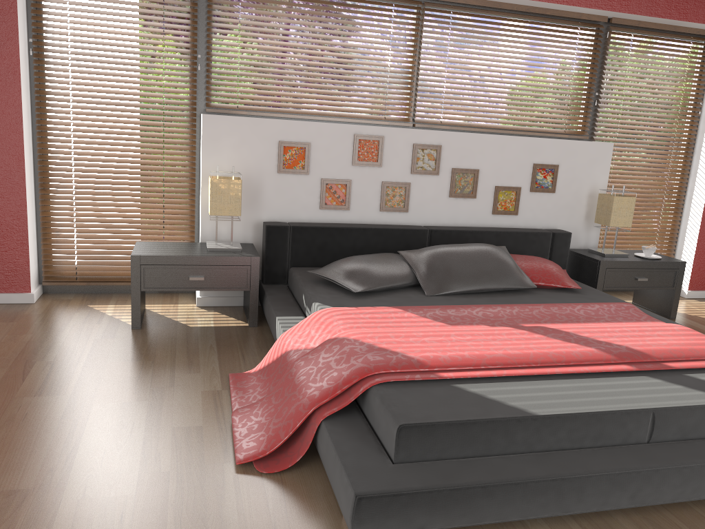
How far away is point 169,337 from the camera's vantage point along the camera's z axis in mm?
3327

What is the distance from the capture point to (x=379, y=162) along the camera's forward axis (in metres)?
4.00

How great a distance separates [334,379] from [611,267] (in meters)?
2.69

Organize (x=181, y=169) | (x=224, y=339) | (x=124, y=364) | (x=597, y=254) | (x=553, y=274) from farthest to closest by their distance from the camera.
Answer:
(x=597, y=254), (x=181, y=169), (x=553, y=274), (x=224, y=339), (x=124, y=364)

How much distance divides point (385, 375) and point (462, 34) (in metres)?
2.97

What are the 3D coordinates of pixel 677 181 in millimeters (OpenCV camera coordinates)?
(2634, -673, 4955)

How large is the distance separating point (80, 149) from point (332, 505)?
2862 mm

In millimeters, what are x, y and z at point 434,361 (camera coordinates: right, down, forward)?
(300, 359, 2247)

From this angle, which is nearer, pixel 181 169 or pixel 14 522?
pixel 14 522

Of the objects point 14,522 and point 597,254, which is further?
point 597,254

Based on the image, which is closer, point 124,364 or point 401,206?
point 124,364

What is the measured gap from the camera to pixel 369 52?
411 cm

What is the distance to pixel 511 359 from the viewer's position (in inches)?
91.7

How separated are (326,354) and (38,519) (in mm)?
1091

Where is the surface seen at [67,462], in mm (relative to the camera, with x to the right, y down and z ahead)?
(-971, 674, 2078)

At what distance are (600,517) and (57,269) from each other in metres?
3.41

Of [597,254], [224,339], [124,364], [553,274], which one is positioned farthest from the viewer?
[597,254]

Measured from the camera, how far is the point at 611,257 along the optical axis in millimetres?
4223

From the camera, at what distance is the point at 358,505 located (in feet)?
5.52

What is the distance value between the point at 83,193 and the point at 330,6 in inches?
78.8

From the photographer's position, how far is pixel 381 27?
4.08 metres

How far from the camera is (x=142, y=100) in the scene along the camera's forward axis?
3816 mm

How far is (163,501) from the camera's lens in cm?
190
